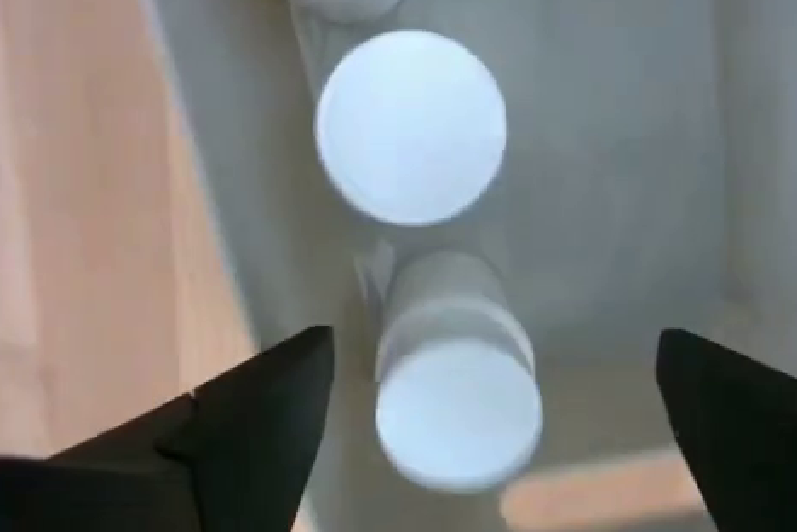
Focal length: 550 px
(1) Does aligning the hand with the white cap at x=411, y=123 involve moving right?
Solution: no
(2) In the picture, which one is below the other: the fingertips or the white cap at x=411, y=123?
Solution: the fingertips
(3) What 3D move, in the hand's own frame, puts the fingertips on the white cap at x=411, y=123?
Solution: 1.3 cm left; 4.4 cm up; 0.7 cm forward
